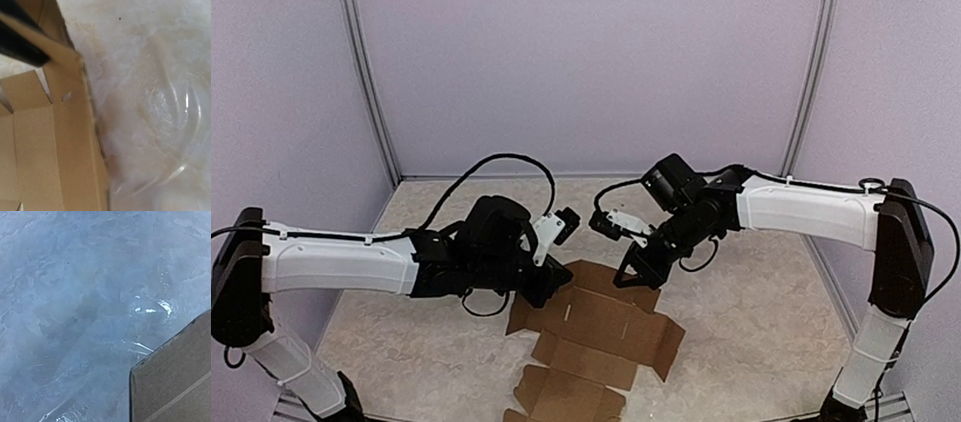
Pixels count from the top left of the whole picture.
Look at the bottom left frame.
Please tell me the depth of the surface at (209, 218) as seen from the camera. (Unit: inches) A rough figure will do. The surface at (209, 218) sits about 13 in away.
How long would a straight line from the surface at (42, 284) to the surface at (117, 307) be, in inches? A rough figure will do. Roughly 3 in in a straight line.
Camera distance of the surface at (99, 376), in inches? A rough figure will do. Approximately 10 in.
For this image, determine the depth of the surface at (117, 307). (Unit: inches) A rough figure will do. That's 11 in.
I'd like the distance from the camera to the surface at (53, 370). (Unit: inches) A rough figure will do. Around 10 in.
